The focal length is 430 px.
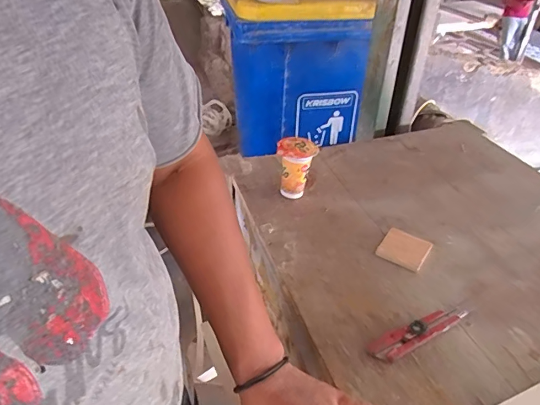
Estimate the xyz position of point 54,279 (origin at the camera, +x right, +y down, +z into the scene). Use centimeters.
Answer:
(-10.7, 3.8, 21.8)

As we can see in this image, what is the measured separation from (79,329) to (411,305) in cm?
46.0

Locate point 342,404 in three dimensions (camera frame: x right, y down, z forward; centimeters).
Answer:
(6.9, 19.2, 40.9)

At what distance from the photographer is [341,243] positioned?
694 mm

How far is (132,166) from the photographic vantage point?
0.25 meters

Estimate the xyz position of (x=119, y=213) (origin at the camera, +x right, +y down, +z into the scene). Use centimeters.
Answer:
(-8.3, 0.6, 24.1)

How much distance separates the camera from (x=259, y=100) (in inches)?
52.35

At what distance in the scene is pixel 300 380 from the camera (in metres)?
0.41

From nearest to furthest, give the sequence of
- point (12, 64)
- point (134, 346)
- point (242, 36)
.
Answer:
point (12, 64) → point (134, 346) → point (242, 36)

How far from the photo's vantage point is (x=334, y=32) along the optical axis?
1203mm

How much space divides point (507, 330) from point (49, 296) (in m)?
0.56

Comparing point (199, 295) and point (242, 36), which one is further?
point (242, 36)

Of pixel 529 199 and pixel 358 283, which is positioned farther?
pixel 529 199

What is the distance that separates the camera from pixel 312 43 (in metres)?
1.21

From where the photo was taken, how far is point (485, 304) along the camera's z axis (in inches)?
23.35

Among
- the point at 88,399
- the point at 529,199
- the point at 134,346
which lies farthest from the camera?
the point at 529,199

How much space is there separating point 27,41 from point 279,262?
0.50 m

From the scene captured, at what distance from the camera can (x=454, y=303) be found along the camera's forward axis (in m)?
0.59

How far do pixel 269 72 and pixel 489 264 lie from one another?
0.86m

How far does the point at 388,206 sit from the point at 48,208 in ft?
2.14

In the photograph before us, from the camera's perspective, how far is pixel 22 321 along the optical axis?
21.1cm

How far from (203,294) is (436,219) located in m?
0.48

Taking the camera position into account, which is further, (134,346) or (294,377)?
(294,377)
